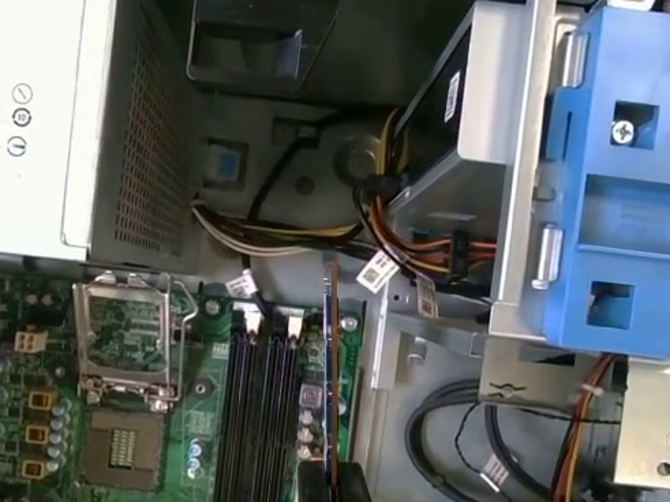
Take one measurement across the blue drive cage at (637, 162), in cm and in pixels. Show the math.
True size ≈ 8.2 cm
Edge pixels: (628, 353), (645, 12)
Apparent size = √((645 − 628)² + (353 − 12)²) = 341 px
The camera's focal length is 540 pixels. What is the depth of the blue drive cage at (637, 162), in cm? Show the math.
Depth = focal length × true size / apparent size = 540 × 8.2 / 341 = 13.0 cm
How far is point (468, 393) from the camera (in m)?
0.29
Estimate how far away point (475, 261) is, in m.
0.26
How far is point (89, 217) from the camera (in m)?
0.14
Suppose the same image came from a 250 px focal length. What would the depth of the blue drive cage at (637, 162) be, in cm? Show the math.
Depth = focal length × true size / apparent size = 250 × 8.2 / 341 = 6.0 cm
